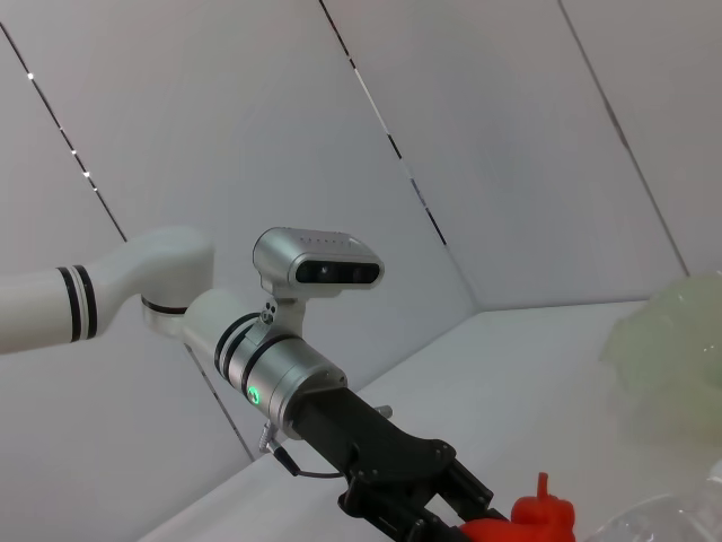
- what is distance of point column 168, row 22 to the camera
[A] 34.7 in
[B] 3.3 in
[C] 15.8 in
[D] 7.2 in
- [A] 34.7 in
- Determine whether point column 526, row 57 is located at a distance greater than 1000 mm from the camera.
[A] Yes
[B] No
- [B] No
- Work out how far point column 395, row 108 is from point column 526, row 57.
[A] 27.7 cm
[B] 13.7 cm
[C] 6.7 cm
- [A] 27.7 cm
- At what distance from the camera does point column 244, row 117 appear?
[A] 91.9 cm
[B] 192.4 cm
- [A] 91.9 cm
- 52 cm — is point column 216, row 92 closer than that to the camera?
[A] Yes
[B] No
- [B] No
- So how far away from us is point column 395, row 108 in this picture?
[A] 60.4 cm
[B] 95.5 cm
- [B] 95.5 cm
